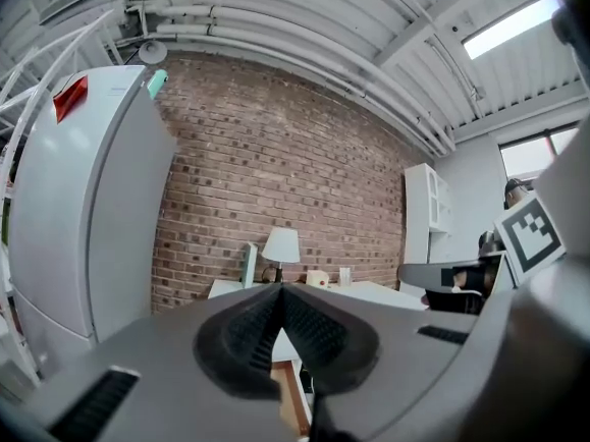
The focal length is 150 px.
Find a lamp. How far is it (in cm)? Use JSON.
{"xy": [281, 247], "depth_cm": 73.2}
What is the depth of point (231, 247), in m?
0.84
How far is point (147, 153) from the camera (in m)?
0.47
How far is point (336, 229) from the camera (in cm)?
107.4
